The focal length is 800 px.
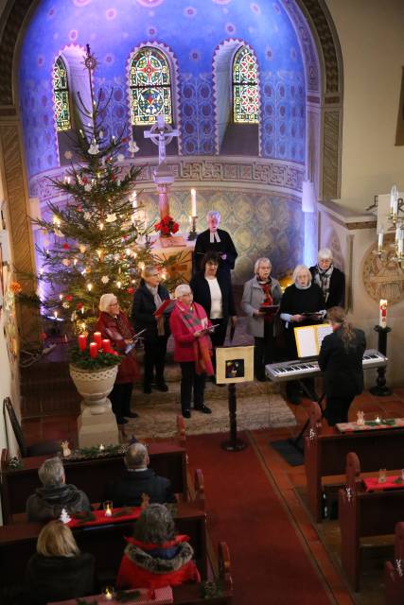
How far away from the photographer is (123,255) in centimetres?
948

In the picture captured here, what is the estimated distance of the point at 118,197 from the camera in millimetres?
9336

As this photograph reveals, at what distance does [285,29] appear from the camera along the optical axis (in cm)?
1170

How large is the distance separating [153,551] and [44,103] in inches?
374

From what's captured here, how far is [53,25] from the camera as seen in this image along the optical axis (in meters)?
11.7

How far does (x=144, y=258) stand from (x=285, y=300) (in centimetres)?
175

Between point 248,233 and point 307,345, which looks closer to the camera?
point 307,345

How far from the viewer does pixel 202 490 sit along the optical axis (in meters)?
5.72

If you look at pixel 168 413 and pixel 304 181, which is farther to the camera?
pixel 304 181

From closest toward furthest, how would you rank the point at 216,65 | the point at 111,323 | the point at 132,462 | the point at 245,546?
the point at 132,462 → the point at 245,546 → the point at 111,323 → the point at 216,65

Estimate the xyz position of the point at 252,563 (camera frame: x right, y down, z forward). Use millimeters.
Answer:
(413, 2153, 6609)

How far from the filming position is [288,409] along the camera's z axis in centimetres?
939

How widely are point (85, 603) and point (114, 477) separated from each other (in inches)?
96.2

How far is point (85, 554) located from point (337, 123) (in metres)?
7.44

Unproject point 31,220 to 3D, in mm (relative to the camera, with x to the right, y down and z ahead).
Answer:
(-2057, -989, 9703)

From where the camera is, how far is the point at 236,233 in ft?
45.1

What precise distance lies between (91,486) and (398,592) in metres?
2.63

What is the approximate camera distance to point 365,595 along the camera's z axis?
6.14 meters

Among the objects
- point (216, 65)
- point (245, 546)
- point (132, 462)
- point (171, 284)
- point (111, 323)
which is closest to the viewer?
point (132, 462)

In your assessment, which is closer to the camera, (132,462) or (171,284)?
(132,462)

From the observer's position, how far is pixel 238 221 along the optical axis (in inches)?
540

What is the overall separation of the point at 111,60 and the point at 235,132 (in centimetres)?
236

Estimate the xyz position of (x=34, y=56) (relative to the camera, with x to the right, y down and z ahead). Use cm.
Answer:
(-249, -366, 1193)
